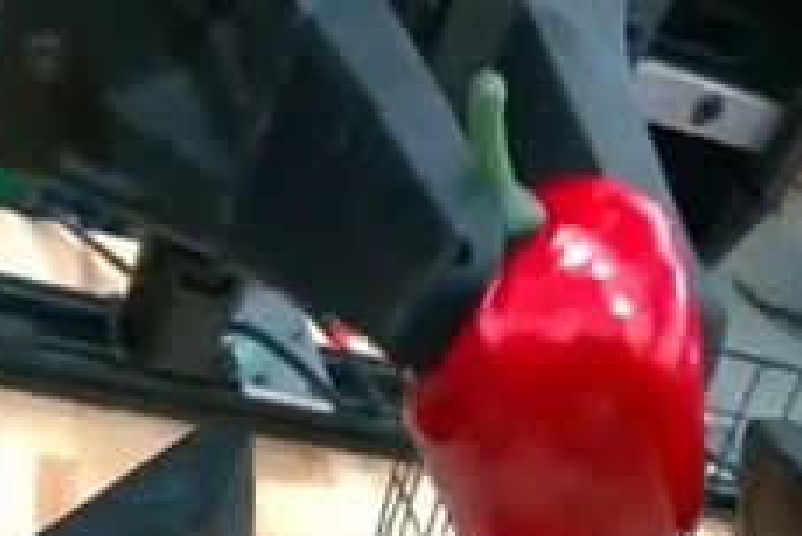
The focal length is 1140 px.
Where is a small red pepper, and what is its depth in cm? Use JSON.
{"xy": [558, 401], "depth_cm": 8.9}
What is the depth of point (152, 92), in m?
0.132
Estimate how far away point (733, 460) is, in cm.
71.4
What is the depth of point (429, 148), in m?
0.096
